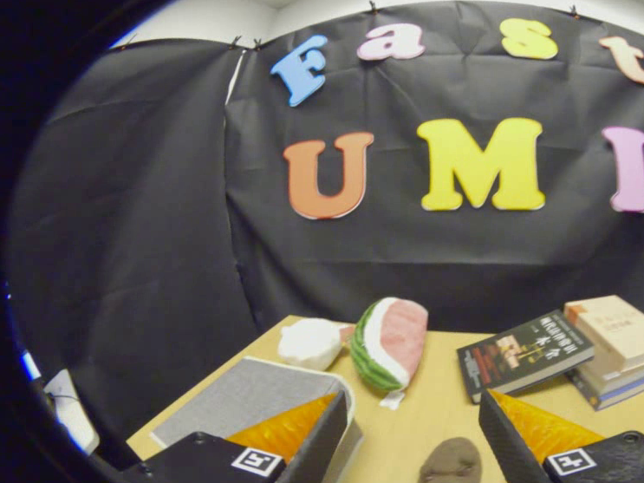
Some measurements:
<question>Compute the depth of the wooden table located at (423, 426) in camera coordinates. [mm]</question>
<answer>about 352 millimetres</answer>
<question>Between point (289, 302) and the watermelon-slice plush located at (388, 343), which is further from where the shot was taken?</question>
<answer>point (289, 302)</answer>
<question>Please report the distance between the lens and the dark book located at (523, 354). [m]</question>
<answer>about 0.370 metres</answer>
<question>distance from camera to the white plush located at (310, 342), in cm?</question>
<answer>about 56.9 centimetres</answer>
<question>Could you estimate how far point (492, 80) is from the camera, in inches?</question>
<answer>about 22.8 inches</answer>
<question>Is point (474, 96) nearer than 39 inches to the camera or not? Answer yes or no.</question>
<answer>yes</answer>
